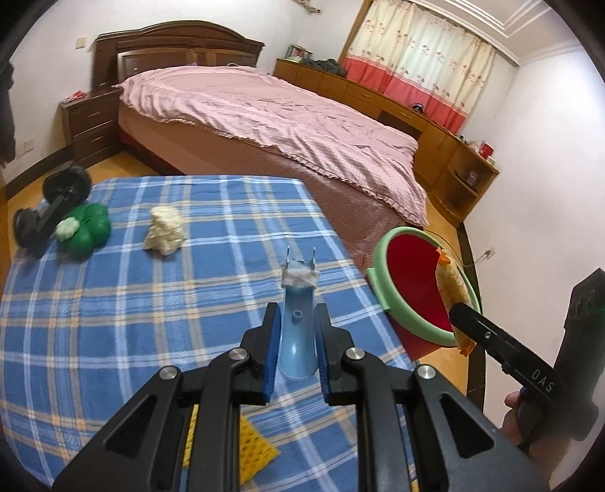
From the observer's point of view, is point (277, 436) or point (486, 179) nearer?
point (277, 436)

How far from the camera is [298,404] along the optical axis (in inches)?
7.55

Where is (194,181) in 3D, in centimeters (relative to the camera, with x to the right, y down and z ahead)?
(-19.1, -12.4, 37.7)

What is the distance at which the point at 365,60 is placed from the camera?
226.1cm

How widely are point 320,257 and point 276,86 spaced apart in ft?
6.97

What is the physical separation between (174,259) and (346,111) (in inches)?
75.05

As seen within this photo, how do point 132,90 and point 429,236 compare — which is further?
point 132,90

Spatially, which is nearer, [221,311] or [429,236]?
[221,311]

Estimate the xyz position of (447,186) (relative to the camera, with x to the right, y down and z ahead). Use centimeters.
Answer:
(167.0, -72.7, 218.1)

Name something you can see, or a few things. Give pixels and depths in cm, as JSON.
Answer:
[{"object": "pale blue plastic stand", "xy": [298, 329], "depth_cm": 11.5}]

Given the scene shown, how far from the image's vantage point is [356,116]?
1.64 metres

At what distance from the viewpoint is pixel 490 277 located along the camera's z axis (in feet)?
3.92

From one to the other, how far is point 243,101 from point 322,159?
76.6 cm

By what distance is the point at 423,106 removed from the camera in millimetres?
2367

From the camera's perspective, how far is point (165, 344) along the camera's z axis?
19.1 cm

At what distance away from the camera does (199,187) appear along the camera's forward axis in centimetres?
37.1

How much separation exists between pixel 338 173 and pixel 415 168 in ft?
7.72

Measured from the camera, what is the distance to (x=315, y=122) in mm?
1136
